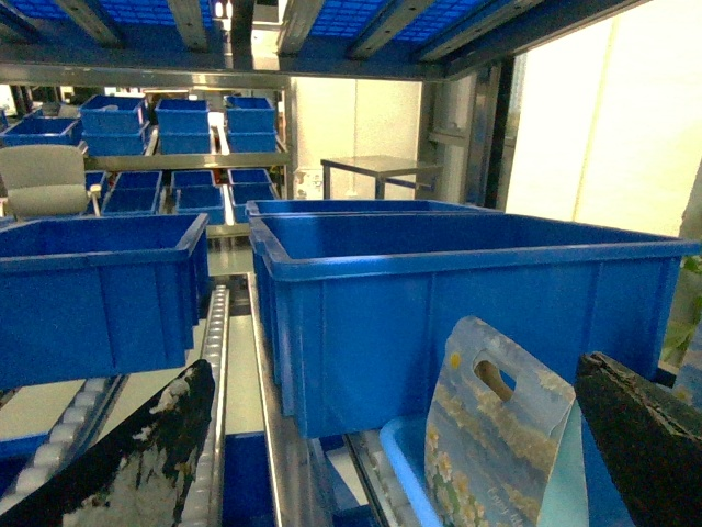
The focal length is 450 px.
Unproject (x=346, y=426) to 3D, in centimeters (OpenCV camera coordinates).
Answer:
(-1.6, 14.6, 41.3)

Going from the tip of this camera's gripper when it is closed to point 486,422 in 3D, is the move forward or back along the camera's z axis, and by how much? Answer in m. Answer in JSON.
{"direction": "forward", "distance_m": 0.178}

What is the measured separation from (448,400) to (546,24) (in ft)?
2.05

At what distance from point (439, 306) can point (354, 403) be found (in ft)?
0.39

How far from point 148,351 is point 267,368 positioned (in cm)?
17.1

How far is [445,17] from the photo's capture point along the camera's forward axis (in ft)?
2.52

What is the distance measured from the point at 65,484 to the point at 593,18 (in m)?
0.76

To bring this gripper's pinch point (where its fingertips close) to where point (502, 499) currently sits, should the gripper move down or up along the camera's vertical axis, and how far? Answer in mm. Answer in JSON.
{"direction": "down", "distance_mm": 113}

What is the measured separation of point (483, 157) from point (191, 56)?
60.8cm

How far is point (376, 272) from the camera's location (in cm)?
37.0

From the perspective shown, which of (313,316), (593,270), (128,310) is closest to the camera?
(313,316)

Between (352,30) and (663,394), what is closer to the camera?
(663,394)

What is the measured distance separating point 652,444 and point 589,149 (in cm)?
183.1

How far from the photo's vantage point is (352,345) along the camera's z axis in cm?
39.0

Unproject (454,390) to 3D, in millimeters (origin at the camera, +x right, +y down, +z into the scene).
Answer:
(66, 86, 318)

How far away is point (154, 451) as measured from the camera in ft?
0.24

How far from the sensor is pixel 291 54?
86.4cm

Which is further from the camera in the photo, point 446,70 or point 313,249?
point 446,70

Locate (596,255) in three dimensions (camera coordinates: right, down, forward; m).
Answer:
(0.236, -0.016, 0.444)

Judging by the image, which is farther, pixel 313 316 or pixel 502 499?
pixel 313 316

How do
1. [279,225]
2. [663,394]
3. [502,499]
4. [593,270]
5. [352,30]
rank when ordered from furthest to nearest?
[352,30] > [279,225] > [593,270] > [502,499] > [663,394]

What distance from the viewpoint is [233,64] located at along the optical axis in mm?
843

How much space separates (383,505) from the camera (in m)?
0.36

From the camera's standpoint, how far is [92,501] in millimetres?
61

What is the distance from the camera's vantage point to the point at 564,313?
459 millimetres

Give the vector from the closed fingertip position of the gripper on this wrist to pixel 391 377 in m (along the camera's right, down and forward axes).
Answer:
(0.018, 0.077, 0.312)

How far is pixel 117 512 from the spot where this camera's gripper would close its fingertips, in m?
0.06
